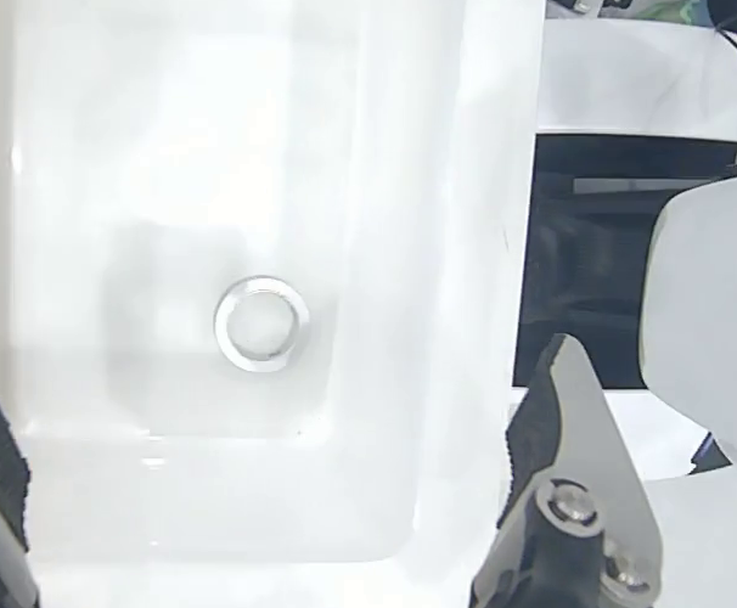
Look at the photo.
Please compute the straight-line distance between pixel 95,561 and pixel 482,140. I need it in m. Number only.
0.310
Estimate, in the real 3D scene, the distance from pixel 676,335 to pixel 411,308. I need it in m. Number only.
0.179
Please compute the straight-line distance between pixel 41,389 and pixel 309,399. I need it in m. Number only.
0.142
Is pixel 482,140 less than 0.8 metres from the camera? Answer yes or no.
yes
